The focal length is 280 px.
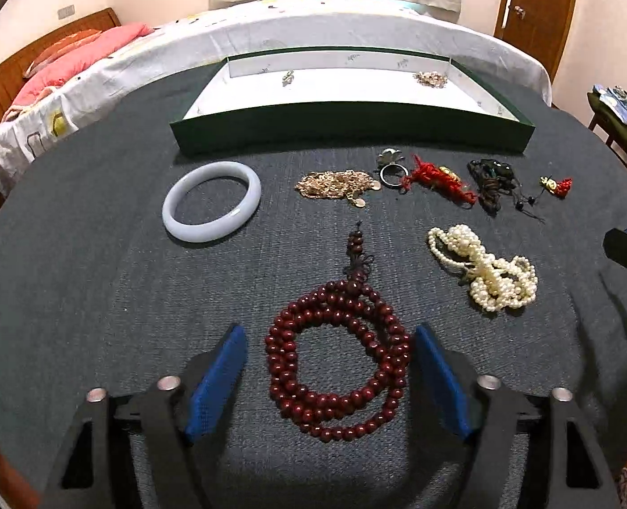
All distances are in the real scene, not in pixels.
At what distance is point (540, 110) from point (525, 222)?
386 mm

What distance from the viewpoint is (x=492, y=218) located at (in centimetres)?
15.7

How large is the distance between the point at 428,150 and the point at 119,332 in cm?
25.2

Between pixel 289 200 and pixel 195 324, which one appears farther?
pixel 289 200

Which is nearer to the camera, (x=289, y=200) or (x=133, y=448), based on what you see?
(x=133, y=448)

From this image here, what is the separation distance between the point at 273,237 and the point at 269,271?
0.023 metres

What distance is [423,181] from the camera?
174 mm

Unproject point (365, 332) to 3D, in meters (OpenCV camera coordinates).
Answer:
(0.023, 0.034, 0.117)

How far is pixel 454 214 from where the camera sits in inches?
6.29

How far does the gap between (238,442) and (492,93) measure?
385mm

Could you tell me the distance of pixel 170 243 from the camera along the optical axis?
15.5 centimetres

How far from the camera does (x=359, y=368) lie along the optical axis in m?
0.111

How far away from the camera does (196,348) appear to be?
118mm

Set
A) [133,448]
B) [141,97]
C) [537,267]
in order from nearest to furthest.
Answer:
1. [133,448]
2. [537,267]
3. [141,97]

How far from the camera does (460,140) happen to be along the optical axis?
202 millimetres

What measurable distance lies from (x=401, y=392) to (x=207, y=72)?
21.00 inches

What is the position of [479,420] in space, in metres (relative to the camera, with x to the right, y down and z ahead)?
(0.044, 0.045, 0.054)

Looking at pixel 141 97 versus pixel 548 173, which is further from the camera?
pixel 141 97

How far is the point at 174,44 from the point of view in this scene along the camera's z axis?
1.393 ft

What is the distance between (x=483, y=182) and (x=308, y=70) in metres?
0.280

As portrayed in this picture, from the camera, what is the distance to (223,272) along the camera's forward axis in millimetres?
142

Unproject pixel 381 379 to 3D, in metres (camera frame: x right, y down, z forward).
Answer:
(0.027, 0.051, 0.102)

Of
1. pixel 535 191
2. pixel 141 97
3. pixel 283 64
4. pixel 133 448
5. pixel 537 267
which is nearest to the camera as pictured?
pixel 133 448
